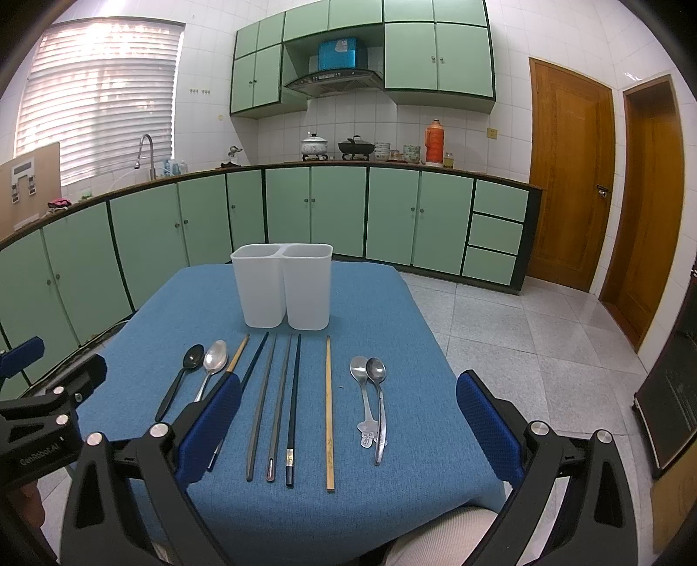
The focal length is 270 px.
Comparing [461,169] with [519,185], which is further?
[461,169]

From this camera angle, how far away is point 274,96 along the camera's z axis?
5.835 ft

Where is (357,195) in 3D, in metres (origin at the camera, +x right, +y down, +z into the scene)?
(0.069, -0.734, 1.838)

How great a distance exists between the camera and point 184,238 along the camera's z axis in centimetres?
148.3

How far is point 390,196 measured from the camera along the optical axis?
1.75 m

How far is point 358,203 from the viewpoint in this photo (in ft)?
6.11

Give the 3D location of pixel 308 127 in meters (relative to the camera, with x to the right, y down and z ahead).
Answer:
(-0.396, -1.675, 2.249)

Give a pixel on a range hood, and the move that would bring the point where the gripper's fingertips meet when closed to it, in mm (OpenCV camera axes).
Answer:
[334,80], offset (-110, -1732, 1461)

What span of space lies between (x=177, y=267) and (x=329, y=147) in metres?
1.73

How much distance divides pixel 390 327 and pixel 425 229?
4.891 ft

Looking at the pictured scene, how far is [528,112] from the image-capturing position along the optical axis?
1.43 m

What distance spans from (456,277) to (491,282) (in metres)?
0.27

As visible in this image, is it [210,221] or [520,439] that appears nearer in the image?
[520,439]

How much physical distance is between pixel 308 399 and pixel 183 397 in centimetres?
16.2

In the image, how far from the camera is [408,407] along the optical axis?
285 millimetres

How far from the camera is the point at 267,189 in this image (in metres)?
2.11

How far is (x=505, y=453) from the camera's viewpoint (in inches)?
2.43

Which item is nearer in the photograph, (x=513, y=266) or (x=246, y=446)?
(x=246, y=446)
